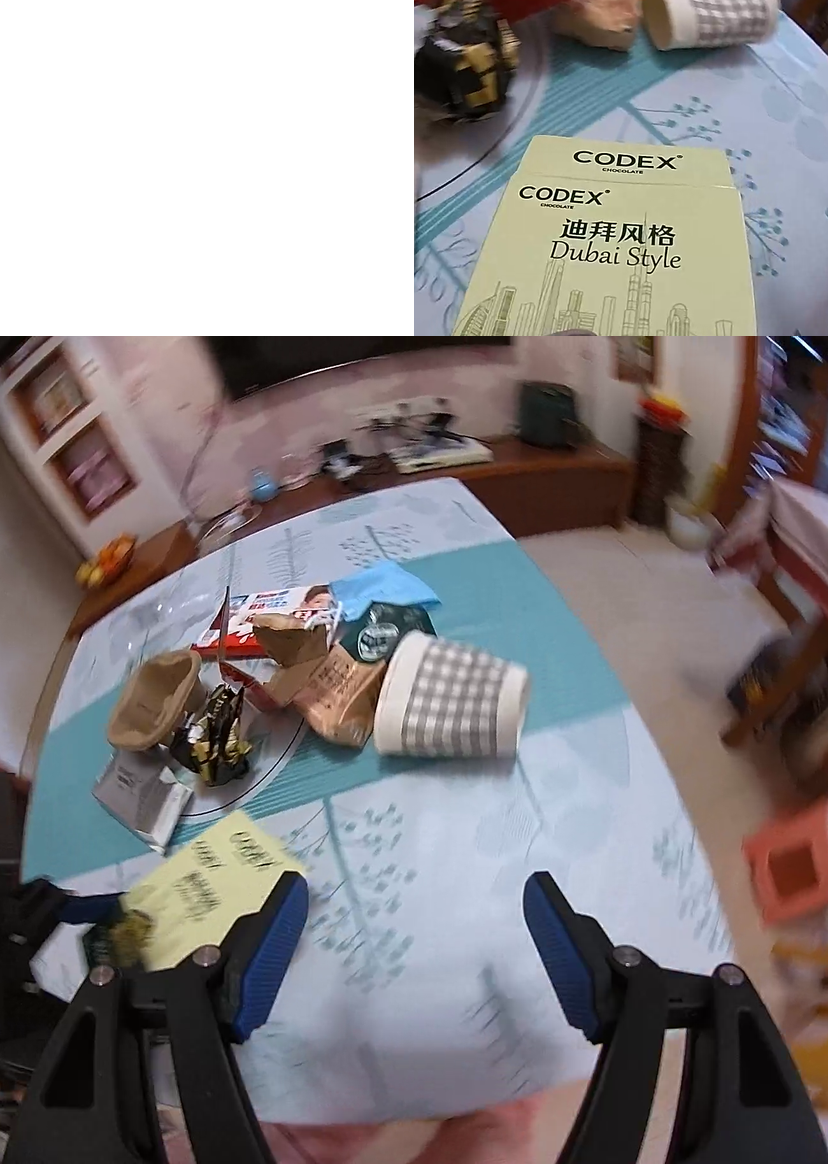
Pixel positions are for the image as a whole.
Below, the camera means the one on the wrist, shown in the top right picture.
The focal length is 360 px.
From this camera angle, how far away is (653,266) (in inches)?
4.28

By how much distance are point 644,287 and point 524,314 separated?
0.120 ft

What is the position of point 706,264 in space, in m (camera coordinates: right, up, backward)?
(0.028, -0.030, -0.110)

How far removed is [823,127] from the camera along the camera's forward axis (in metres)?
0.27

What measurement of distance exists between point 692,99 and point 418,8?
0.20 metres

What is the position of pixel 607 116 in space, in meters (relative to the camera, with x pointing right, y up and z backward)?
(-0.008, 0.031, -0.212)

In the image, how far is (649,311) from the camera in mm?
98

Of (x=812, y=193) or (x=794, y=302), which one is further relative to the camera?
(x=812, y=193)

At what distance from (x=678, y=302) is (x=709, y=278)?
0.01 metres

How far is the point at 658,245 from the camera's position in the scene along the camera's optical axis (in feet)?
0.38

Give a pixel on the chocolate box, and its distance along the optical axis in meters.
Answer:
[608,329], 0.093 meters

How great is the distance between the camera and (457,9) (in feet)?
0.57

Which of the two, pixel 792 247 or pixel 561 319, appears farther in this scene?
pixel 792 247

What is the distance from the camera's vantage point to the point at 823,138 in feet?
0.86

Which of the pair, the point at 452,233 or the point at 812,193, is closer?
the point at 452,233

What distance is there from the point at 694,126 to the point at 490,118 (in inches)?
4.80

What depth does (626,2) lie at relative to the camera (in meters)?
0.23

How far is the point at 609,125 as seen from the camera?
210mm
